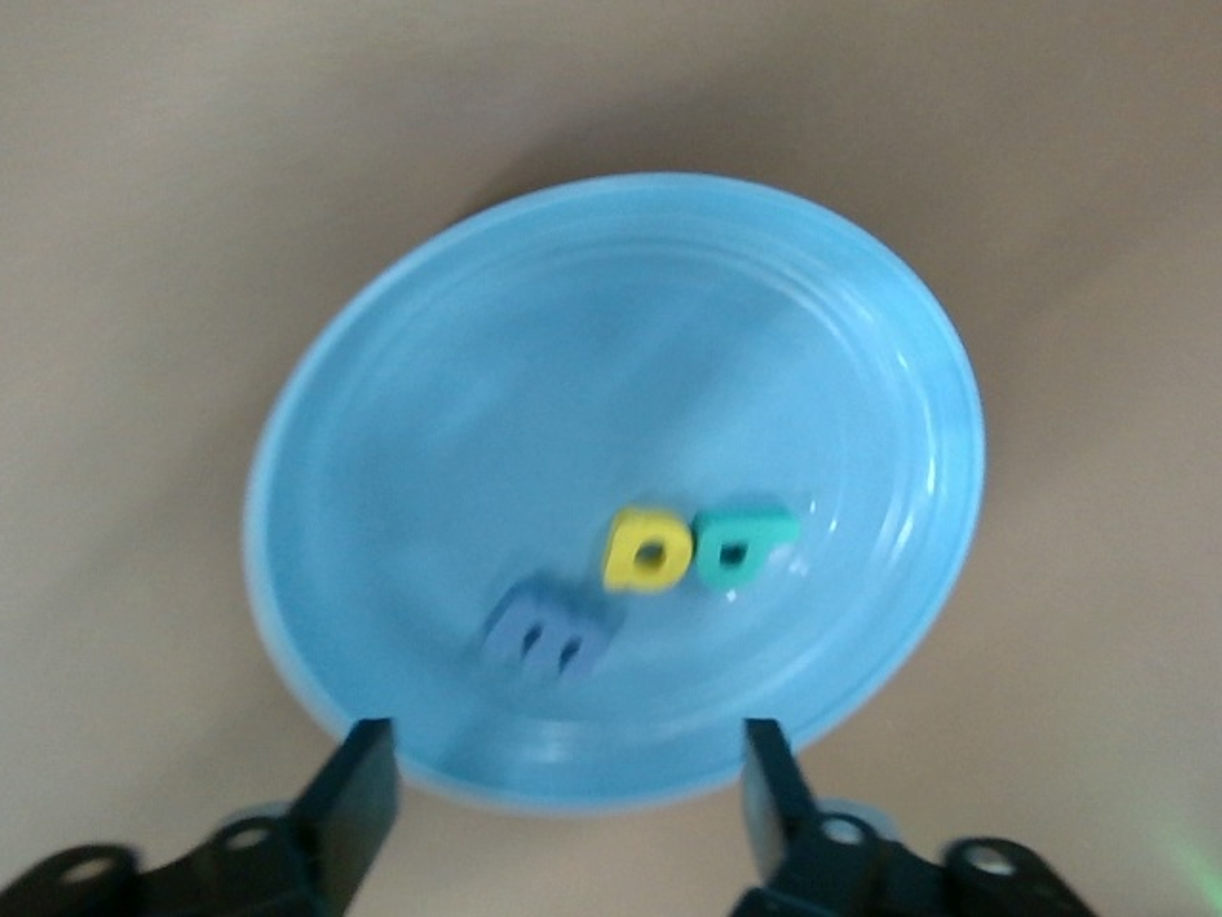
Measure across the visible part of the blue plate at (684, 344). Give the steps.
Physical size ≈ 19.4 cm
Edge pixels: (275, 657), (951, 326)
Size in pixels = sqrt((951 - 275)^2 + (657 - 326)^2) = 753 px
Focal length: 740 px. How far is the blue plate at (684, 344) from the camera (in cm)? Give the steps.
Depth = focal length * physical size / size in pixels = 740 * 19.4 / 753 = 19.1 cm
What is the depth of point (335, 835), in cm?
12.3
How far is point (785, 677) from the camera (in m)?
0.246
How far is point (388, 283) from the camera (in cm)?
15.8
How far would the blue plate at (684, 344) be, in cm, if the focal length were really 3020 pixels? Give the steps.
Depth = focal length * physical size / size in pixels = 3020 * 19.4 / 753 = 77.8 cm
